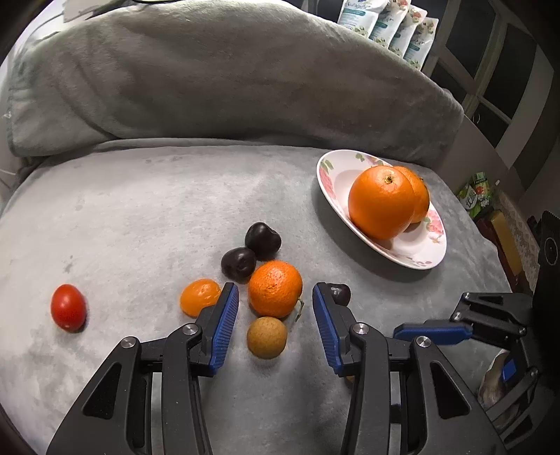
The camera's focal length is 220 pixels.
### What's the depth of the spot at column 216, row 137 in this frame? (in centimeters)
Its depth is about 26.4 cm.

### What's the depth of the spot at column 187, row 225 in this frame? (in centimeters)
Its depth is about 17.0 cm.

### What's the depth of the spot at column 221, row 360 in this frame? (in centimeters)
Its depth is about 7.4 cm.

### What's the depth of the spot at column 127, row 81 in this frame? (in centimeters)
Its depth is about 15.3 cm.

### What's the depth of the spot at column 334, row 330 in this frame? (in centimeters)
Its depth is about 7.9 cm.

### What's the depth of the spot at column 193, row 281 in this frame? (in centimeters)
Its depth is about 14.3 cm.

### In this picture, how far from the camera is the spot at column 167, row 250? (in centimeters)
Roughly 15.2 cm from the viewpoint.

